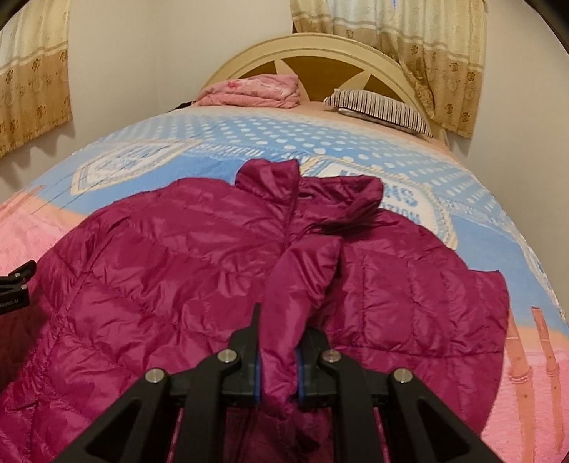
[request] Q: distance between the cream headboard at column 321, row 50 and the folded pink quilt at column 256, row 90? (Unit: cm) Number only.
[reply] 61.1
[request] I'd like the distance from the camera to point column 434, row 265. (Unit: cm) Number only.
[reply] 22.4
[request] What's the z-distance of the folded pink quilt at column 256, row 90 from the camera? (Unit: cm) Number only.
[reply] 112.4
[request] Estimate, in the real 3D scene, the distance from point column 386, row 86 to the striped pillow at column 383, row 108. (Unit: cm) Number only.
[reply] 33.3
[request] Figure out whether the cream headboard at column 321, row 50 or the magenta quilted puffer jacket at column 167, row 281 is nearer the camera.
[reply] magenta quilted puffer jacket
